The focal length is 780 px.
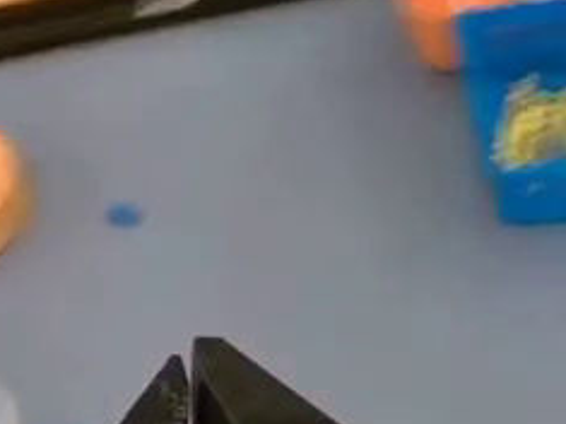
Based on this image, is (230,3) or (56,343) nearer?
(56,343)

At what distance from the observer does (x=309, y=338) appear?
45.0 centimetres

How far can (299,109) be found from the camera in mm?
593

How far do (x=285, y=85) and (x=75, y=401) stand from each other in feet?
0.977

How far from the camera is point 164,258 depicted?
1.665 ft

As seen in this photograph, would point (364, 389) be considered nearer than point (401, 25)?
Yes

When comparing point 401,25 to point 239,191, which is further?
point 401,25

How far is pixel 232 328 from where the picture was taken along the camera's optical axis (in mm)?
461

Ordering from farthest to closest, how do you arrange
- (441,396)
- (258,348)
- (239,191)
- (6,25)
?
1. (6,25)
2. (239,191)
3. (258,348)
4. (441,396)

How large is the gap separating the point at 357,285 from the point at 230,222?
0.099 meters

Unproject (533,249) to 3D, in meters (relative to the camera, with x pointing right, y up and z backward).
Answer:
(0.136, -0.022, -0.476)

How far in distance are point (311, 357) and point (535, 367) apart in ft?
0.362

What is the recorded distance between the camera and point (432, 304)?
0.457 m

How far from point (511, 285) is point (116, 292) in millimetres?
230

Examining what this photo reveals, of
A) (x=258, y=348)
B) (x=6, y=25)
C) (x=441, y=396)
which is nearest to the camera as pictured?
(x=441, y=396)

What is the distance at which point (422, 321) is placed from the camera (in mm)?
450

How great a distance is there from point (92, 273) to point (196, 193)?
0.093m

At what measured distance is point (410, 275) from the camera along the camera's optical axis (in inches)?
18.65

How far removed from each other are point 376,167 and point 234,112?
12.4cm

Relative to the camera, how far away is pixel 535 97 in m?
0.559

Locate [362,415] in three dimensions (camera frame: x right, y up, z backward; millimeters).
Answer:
(39, -105, -413)

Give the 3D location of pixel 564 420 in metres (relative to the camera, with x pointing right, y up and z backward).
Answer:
(0.130, -0.100, -0.401)

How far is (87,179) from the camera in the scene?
573 millimetres
